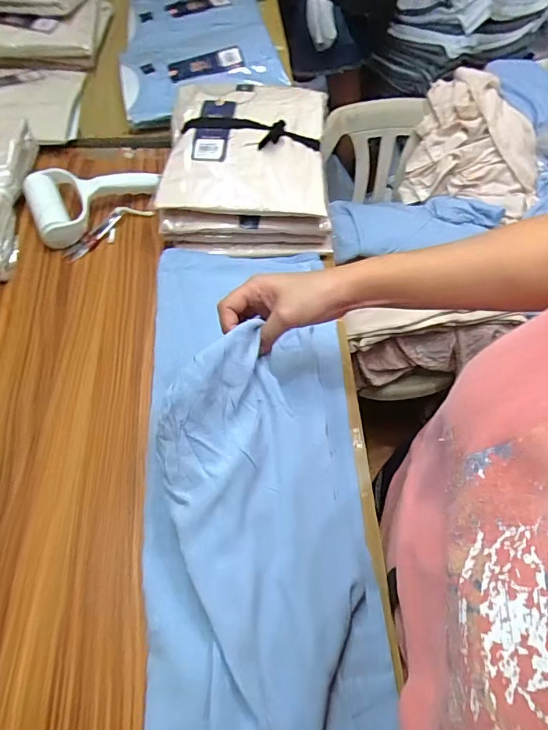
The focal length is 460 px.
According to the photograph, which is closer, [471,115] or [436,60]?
[471,115]

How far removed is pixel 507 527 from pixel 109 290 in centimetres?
50.5

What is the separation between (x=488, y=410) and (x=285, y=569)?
0.239m

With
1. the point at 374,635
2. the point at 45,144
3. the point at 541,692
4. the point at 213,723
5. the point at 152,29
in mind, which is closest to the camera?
the point at 541,692

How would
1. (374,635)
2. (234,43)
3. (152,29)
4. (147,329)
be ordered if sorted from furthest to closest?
1. (152,29)
2. (234,43)
3. (147,329)
4. (374,635)

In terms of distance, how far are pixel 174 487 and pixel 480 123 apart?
0.994 meters

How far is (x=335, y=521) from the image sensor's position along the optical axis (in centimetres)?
41.9

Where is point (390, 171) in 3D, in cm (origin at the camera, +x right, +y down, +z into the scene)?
(29.8, -49.6, 116.9)

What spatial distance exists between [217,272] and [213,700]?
443 millimetres

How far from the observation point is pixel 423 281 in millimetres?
399

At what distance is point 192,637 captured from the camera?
37.5 cm

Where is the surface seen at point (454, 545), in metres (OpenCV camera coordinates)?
(0.093, 0.093, 0.236)

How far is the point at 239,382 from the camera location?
40.3 centimetres

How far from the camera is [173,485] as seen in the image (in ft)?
1.265

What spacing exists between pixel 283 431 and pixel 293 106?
1.504 ft

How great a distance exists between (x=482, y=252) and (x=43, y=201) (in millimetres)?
553

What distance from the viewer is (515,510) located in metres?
0.210

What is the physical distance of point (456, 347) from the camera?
0.974 metres

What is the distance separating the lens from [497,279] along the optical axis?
0.392m

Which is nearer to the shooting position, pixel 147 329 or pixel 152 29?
pixel 147 329

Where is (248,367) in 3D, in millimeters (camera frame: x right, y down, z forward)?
(-23, 2, 409)

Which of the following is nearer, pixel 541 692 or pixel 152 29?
pixel 541 692

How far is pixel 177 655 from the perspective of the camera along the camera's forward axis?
37.0 centimetres
